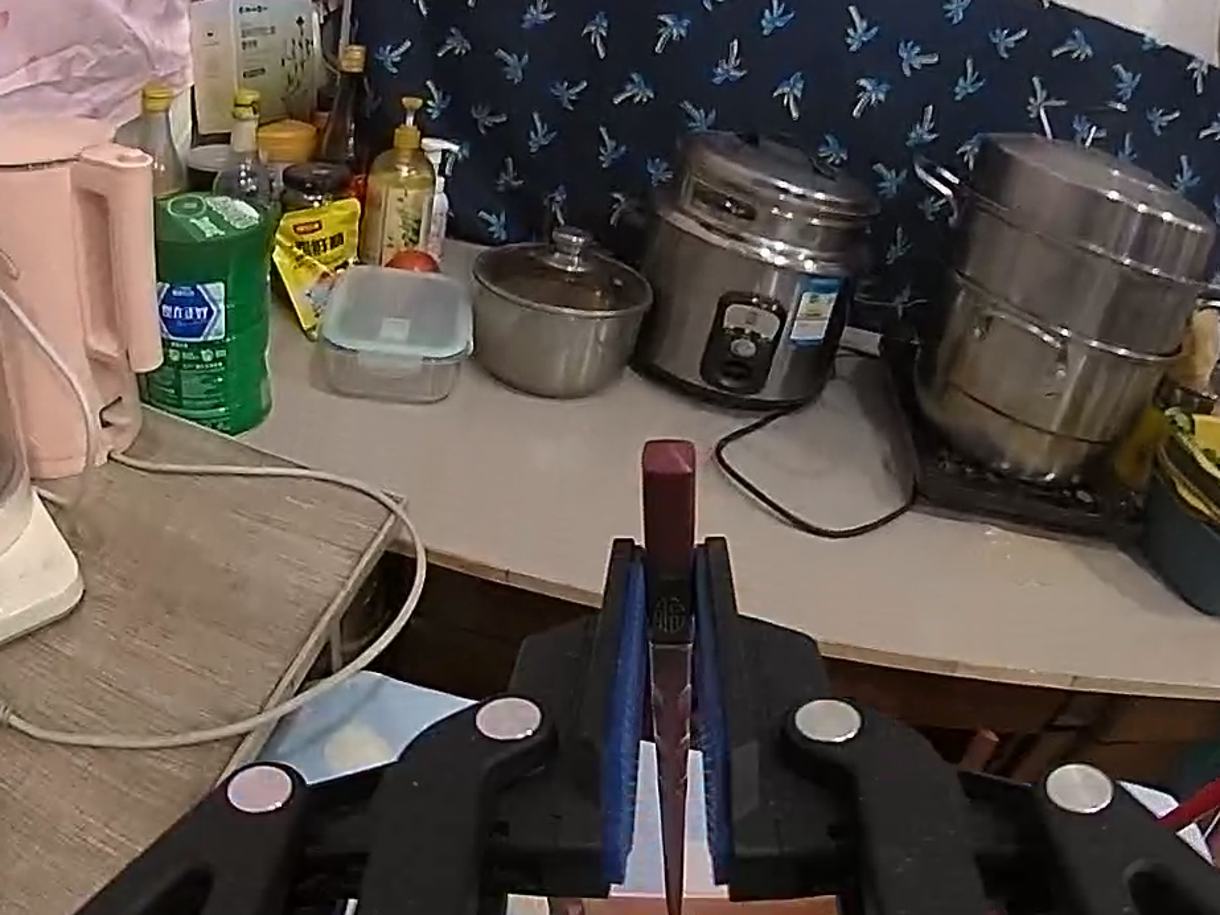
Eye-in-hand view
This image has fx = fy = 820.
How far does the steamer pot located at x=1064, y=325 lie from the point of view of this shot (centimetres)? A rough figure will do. It's roughly 70 centimetres from the lens.
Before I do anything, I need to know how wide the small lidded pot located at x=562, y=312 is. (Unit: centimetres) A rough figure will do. 18 centimetres wide.
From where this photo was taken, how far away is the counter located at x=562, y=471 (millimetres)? The counter located at x=562, y=471 sits about 715 millimetres away.
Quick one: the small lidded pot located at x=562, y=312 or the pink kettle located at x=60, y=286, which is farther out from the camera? It's the small lidded pot.
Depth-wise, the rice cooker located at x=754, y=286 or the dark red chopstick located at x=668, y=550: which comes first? The dark red chopstick.
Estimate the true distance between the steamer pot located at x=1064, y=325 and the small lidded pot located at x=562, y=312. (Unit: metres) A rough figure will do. Close to 0.48 metres.
